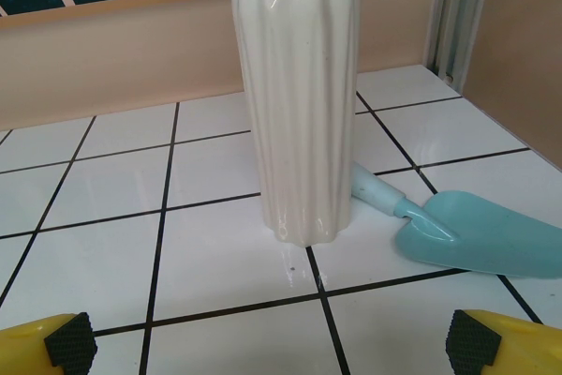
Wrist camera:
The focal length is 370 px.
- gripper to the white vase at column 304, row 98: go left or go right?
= right
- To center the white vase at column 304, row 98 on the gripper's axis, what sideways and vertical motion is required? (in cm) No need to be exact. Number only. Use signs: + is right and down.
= +2, -4
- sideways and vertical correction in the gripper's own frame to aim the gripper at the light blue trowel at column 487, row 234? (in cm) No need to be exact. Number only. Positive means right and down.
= +13, +4
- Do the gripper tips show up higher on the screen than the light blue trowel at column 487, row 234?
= no
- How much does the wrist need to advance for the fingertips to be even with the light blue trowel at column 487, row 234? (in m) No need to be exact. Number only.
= 0.12
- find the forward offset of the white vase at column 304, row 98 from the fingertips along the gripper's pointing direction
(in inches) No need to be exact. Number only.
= 4
